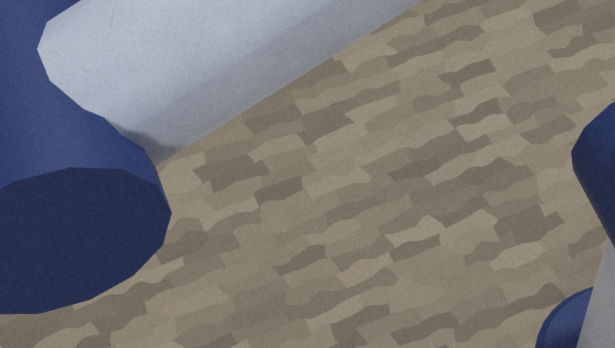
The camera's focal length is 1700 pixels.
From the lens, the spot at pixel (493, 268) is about 97.4 cm away.
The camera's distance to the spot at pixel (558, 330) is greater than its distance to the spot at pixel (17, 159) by 40.4 cm.
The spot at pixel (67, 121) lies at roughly 51.7 cm from the camera.
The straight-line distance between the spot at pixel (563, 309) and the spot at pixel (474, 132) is 15.5 cm.
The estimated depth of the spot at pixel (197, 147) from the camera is 102.1 cm.
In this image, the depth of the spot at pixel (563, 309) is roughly 91.8 cm.
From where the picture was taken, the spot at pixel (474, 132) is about 103.1 cm away.
